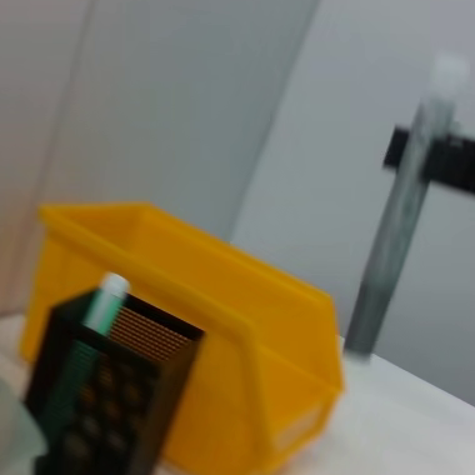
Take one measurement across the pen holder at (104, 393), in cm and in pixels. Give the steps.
Actual span ≈ 8.5 cm
Edges: (31, 383), (167, 432)
Apparent span = √((167 - 31)² + (432 - 383)²) = 145 px
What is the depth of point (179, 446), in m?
0.501
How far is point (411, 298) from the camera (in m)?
1.070
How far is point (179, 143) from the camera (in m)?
0.781
